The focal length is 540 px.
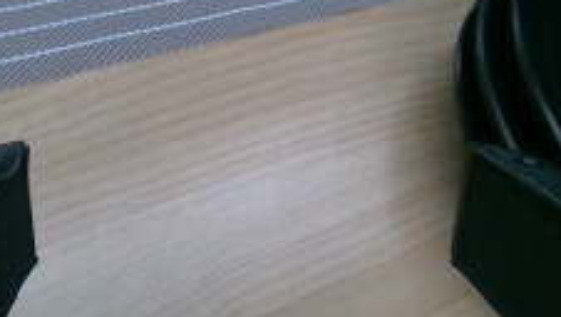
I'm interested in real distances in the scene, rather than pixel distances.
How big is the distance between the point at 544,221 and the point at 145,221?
115 millimetres

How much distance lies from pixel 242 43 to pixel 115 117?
2.46 inches

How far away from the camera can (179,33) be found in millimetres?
208

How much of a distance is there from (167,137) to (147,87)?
0.073 feet

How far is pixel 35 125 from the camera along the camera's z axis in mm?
170

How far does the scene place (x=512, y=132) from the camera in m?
0.171

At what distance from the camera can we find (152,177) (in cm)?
17.3

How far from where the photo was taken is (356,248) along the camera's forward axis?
0.594 ft

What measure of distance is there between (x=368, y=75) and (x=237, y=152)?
70 millimetres

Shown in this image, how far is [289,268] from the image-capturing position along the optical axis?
0.560 feet

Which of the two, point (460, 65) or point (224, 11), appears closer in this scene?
point (460, 65)

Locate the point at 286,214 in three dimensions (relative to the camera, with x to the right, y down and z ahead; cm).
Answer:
(0.1, 1.8, 18.0)

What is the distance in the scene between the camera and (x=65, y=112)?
176mm

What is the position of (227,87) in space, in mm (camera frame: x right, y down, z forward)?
(-20, -27, 201)

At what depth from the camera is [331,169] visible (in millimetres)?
195

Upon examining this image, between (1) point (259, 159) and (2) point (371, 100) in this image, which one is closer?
(1) point (259, 159)

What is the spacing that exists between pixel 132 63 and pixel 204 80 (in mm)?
28

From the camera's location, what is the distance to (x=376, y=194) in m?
0.194

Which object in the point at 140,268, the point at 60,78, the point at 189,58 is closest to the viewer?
the point at 140,268

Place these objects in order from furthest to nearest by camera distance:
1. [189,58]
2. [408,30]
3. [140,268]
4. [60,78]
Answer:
[408,30], [189,58], [60,78], [140,268]

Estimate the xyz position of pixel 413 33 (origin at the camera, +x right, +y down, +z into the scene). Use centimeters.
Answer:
(5.7, -5.5, 24.5)

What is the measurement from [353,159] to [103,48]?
3.99 inches

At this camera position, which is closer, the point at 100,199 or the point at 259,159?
the point at 100,199
